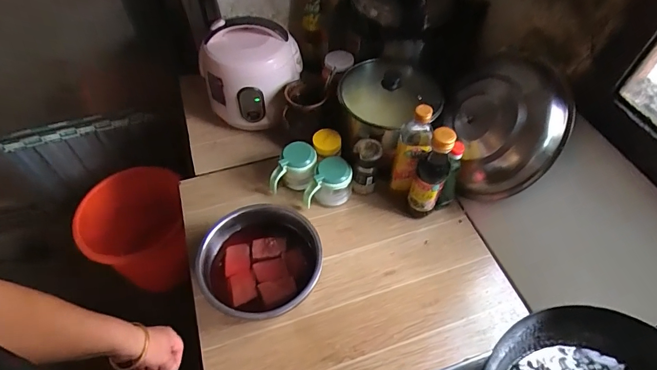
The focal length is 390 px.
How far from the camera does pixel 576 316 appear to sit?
507mm

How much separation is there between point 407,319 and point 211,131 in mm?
642

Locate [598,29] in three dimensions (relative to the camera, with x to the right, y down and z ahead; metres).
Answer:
(0.442, -0.255, 0.640)

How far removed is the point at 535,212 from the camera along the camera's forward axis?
0.785m

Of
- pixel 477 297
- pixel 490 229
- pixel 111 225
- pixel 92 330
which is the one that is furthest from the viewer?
pixel 111 225

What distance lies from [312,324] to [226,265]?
20.1 centimetres

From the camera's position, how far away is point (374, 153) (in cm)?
78.9

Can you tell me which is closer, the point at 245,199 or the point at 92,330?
the point at 92,330

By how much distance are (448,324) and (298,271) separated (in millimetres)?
295

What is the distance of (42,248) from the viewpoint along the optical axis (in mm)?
1411

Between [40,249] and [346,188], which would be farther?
[40,249]

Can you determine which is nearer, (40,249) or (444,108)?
(444,108)

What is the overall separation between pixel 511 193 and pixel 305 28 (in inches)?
24.38

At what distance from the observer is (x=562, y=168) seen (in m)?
0.743

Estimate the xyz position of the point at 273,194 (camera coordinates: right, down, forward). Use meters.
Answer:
(-0.123, 0.021, 0.868)

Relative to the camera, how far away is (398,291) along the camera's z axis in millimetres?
757

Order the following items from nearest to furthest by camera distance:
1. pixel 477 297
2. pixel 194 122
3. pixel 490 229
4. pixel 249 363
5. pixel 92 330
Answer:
pixel 92 330 → pixel 249 363 → pixel 477 297 → pixel 490 229 → pixel 194 122

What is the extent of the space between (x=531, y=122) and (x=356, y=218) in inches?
15.30

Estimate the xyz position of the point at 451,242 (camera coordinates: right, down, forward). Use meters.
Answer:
(0.258, 0.120, 0.819)

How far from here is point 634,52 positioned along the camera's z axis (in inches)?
23.63

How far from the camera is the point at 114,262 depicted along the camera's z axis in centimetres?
113.3

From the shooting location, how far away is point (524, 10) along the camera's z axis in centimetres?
75.8

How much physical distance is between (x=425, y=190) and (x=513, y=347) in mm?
331
